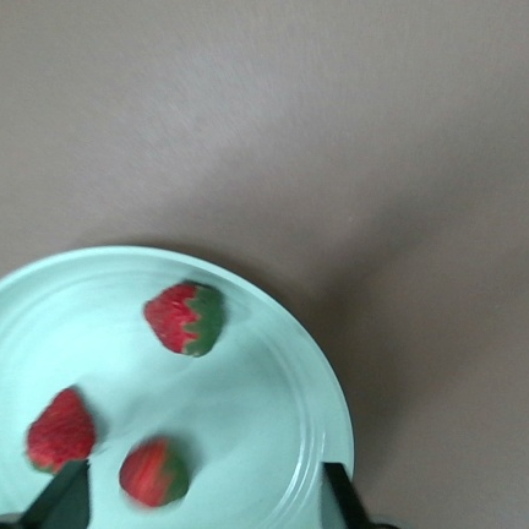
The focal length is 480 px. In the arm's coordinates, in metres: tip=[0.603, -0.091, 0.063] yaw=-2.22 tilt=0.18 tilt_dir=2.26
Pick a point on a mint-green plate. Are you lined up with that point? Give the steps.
Mint-green plate: pixel (260, 410)
Going straight down, the gripper lands at: (219, 394)
Offset right in the picture ≈ 0.020 m
Offset up in the picture ≈ -0.008 m
Picture right, in the arm's axes = (cos(yaw), sin(yaw)) = (cos(-2.22), sin(-2.22)) = (-0.605, -0.797)
Picture up, in the arm's axes = (-sin(yaw), cos(yaw)) = (0.797, -0.605)
Move = offset right × picture right + offset up × picture up = 0.020 × (-0.605, -0.797) + (-0.008) × (0.797, -0.605) = (-0.018, -0.011) m
Goal = tip + move = (0.603, -0.091) + (-0.018, -0.011) = (0.585, -0.102) m
Length of the move = √((-0.018)² + (-0.011)²) = 0.021 m
Lined up (within 0.02 m)? 0.021 ≥ 0.02, so no
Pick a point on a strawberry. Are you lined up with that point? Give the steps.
Strawberry: pixel (61, 435)
Going straight down, the gripper lands at: (219, 394)
Offset right in the picture ≈ -0.070 m
Offset up in the picture ≈ -0.012 m
Picture right, in the arm's axes = (cos(yaw), sin(yaw)) = (cos(-2.22), sin(-2.22)) = (-0.605, -0.797)
Picture up, in the arm's axes = (-sin(yaw), cos(yaw)) = (0.797, -0.605)
Move = offset right × picture right + offset up × picture up = -0.070 × (-0.605, -0.797) + (-0.012) × (0.797, -0.605) = (0.033, 0.063) m
Goal = tip + move = (0.603, -0.091) + (0.033, 0.063) = (0.636, -0.028) m
Length of the move = √(0.033² + 0.063²) = 0.071 m
Lined up (within 0.02 m)? 0.071 ≥ 0.02, so no
